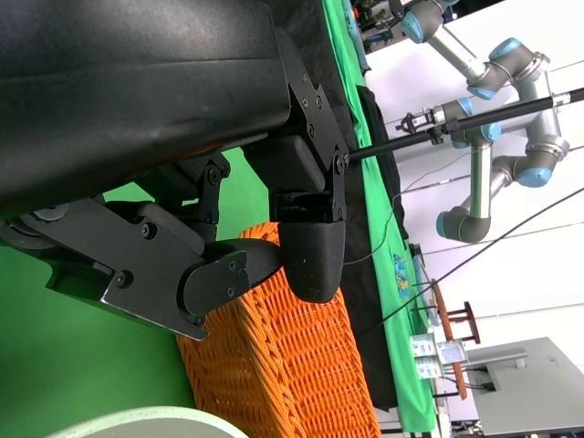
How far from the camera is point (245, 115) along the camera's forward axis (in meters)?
0.078

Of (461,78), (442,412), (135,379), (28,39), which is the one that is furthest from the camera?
(461,78)

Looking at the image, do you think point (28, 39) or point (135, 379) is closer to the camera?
point (28, 39)

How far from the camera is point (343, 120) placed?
82.3cm

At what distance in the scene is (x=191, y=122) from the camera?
66 mm

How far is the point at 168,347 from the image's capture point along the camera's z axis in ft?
0.821

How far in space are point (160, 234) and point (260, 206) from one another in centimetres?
37.1

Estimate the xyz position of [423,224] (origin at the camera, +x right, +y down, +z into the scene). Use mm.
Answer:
(651, 20, 1842)

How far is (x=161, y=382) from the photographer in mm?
237

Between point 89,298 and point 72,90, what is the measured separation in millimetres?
47

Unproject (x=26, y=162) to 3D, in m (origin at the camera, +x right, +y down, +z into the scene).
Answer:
(-0.036, -0.008, 0.047)

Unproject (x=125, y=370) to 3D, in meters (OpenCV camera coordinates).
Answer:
(-0.104, 0.091, 0.213)

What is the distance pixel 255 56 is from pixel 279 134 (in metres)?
0.039

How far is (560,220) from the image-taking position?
1.664m

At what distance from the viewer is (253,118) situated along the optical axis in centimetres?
8.1

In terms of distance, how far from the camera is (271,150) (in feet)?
0.386

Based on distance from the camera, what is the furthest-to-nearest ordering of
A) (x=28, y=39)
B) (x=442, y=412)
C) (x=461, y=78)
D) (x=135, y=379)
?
(x=461, y=78) → (x=442, y=412) → (x=135, y=379) → (x=28, y=39)

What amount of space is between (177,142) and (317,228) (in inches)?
3.32

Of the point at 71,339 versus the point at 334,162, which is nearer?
the point at 334,162

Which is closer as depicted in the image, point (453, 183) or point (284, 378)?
point (284, 378)

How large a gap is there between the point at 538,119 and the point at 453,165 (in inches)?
16.39

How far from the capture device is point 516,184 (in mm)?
1674

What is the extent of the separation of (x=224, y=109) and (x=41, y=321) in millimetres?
171
